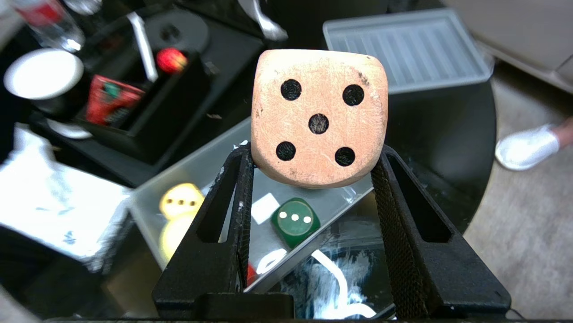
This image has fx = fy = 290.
farther target (the green dice at column 295, row 222, the point at column 446, row 112)	the point at column 446, row 112
the green dice at column 295, row 222 to the point at column 219, row 116 straight line	240 mm
deeper of the point at column 538, row 31 and the box at column 210, row 166	the point at column 538, row 31
